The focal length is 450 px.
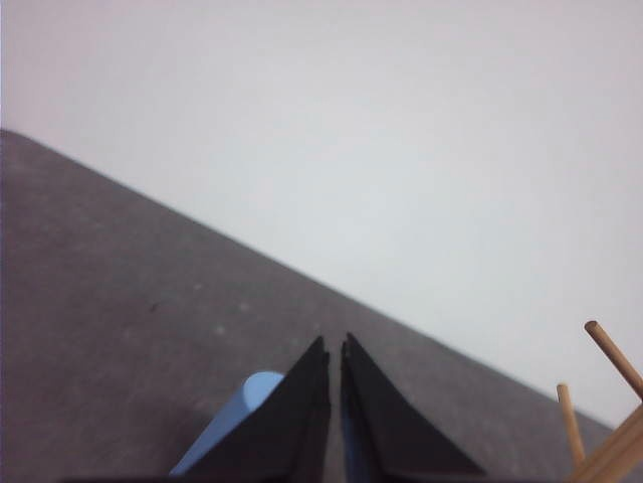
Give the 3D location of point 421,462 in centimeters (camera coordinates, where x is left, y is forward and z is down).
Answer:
(-1.4, 7.2, 3.5)

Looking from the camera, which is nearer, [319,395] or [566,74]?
[319,395]

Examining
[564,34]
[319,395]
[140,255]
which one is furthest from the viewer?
[564,34]

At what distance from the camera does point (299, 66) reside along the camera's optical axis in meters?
0.673

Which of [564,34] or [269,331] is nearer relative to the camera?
[269,331]

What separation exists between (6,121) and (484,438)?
0.844 meters

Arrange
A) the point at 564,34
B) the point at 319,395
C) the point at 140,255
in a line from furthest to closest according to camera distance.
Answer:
the point at 564,34
the point at 140,255
the point at 319,395

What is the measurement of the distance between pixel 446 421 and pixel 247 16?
24.79 inches

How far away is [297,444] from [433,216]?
2.351ft

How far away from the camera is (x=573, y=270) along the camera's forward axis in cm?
81.3

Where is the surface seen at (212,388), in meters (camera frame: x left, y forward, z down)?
(0.119, 0.446, 0.144)

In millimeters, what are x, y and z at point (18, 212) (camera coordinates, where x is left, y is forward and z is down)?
(361, 524, -32)

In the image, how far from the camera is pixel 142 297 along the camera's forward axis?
20.12 inches

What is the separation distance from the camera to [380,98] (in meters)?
0.693

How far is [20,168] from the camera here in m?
0.613

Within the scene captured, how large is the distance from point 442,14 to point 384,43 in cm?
9.0

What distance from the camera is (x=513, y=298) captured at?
2.728 feet

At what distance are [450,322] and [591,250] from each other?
272 mm

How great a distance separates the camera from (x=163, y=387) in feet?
1.357

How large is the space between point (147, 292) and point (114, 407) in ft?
0.577

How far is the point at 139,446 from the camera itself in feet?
1.148

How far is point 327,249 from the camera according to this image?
784 mm

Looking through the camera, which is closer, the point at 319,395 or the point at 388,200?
the point at 319,395
